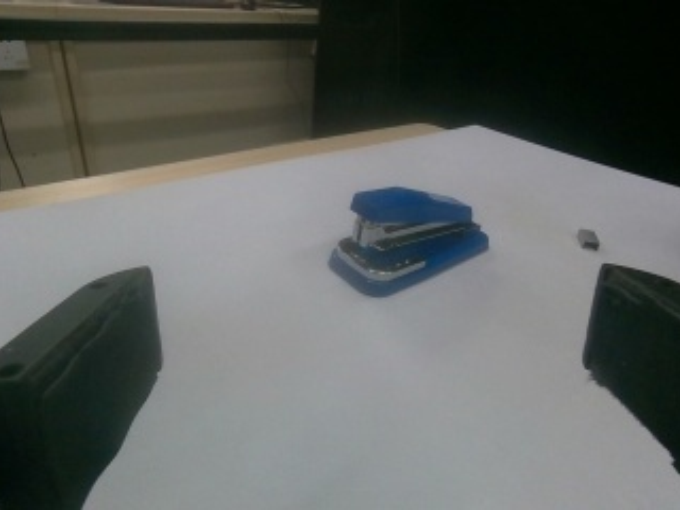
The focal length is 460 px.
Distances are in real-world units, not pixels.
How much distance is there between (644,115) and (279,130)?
1.335 m

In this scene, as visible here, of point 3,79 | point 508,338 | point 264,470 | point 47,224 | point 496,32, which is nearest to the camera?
point 264,470

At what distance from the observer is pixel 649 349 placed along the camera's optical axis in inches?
3.01

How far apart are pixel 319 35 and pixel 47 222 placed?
4.710 ft

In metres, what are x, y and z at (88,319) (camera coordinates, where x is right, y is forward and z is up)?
(-0.036, 0.065, -0.009)

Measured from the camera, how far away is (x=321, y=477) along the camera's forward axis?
195mm

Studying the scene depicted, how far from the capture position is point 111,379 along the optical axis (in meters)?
0.069

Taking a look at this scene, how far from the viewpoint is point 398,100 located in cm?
133.2

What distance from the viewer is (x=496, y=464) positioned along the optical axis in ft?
0.687

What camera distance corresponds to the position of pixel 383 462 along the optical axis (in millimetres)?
204

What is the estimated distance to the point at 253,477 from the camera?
19.2cm

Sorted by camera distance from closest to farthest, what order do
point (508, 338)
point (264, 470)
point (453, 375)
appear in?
point (264, 470), point (453, 375), point (508, 338)

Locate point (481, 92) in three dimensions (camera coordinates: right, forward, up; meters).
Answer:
(0.329, 1.086, 0.380)

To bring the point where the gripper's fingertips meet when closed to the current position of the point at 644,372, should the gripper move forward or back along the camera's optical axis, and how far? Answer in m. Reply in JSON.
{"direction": "back", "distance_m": 0.036}

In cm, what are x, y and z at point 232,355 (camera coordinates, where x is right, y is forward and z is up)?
(-5.9, 25.1, -5.5)

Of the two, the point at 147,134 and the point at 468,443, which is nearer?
the point at 468,443

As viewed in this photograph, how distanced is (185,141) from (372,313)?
1.498m

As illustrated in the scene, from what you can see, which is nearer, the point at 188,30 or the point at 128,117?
the point at 188,30

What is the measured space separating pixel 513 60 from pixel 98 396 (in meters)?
1.111

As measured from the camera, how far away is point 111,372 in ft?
0.226

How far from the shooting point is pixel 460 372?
0.258 metres

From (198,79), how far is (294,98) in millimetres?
424

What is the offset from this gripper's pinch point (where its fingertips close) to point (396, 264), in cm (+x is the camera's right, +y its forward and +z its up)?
(3.3, 20.6, 0.1)

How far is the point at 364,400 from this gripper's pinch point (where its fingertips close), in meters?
0.137

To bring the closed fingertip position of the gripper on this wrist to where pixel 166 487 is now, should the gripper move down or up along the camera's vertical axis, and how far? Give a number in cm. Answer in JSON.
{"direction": "down", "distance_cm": 8.7}

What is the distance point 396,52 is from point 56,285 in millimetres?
1220

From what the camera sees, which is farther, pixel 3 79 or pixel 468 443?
pixel 3 79
